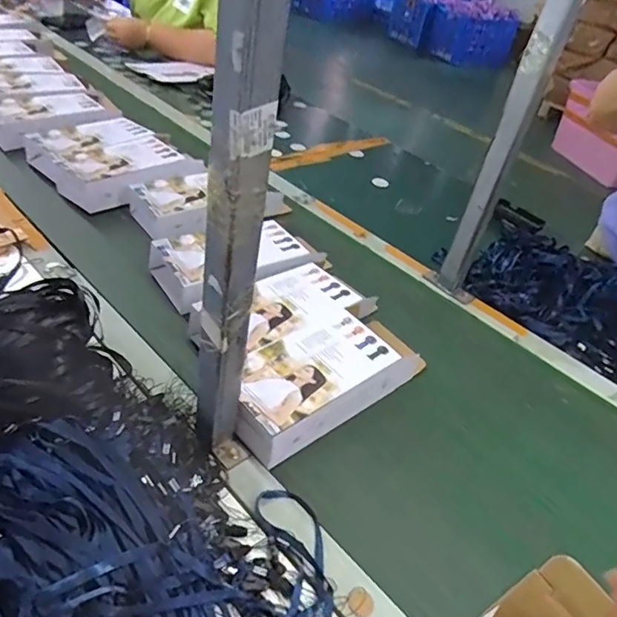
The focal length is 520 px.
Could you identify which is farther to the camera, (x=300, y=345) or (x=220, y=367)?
(x=300, y=345)

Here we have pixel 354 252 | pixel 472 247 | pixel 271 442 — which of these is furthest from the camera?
pixel 354 252

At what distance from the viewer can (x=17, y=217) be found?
30.07 inches

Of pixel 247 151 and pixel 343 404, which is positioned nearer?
pixel 247 151

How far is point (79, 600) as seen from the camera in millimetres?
334

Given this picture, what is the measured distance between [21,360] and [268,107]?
33.3cm

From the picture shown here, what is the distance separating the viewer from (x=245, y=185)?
34.1cm

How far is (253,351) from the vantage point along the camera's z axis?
0.559 m

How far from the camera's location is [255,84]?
304 millimetres

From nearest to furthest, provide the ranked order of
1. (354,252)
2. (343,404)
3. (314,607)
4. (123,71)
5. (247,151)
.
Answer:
(247,151) → (314,607) → (343,404) → (354,252) → (123,71)

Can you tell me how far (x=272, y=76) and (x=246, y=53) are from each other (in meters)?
0.021

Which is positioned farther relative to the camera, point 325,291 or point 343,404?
point 325,291

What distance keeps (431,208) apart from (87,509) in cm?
91.8

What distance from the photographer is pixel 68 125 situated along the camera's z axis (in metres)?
0.889

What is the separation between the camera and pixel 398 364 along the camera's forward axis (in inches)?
23.07

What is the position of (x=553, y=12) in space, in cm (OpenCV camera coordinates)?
(26.0, -31.4, 55.4)

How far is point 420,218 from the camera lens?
3.693ft

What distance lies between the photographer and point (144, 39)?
1436 millimetres

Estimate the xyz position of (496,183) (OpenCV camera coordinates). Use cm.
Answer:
(24.2, -16.1, 67.2)

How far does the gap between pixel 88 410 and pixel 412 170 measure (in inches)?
34.73

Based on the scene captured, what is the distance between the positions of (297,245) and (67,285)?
0.305m

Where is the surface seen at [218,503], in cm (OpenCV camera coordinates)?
(-8.0, 17.3, 46.1)

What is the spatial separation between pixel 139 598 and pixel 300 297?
1.225 feet
